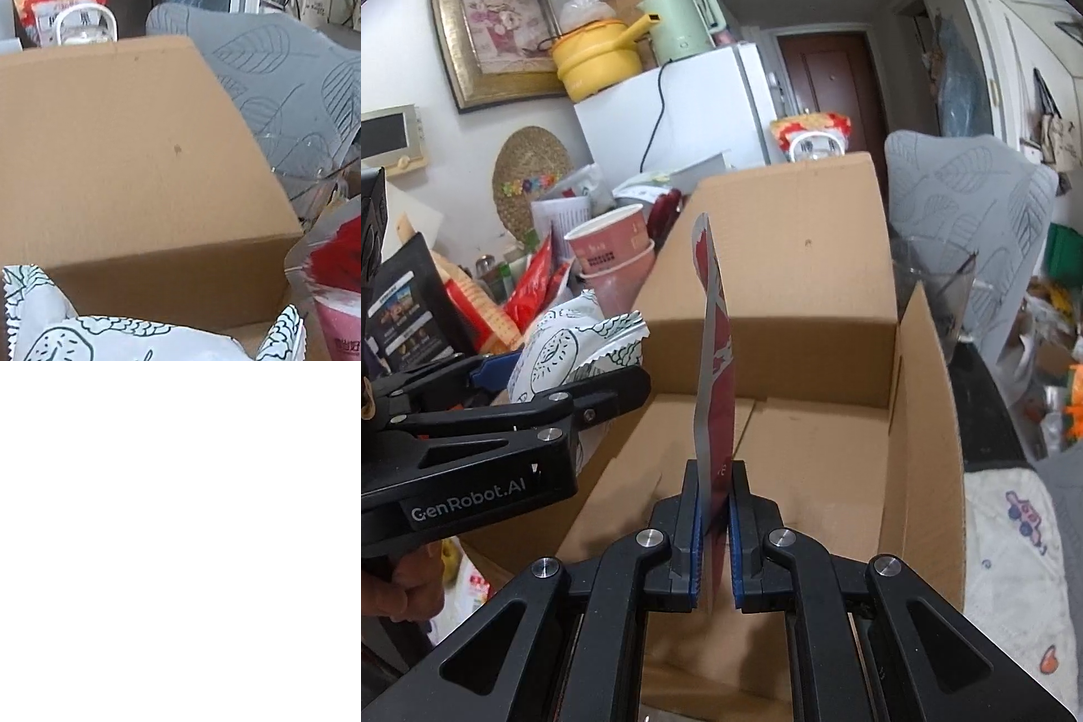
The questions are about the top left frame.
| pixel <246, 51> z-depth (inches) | 23.8 |
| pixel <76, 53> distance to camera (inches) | 14.1 |
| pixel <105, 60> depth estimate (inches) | 13.9 |
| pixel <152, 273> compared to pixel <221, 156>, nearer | pixel <152, 273> |
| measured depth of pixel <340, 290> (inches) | 4.7 |
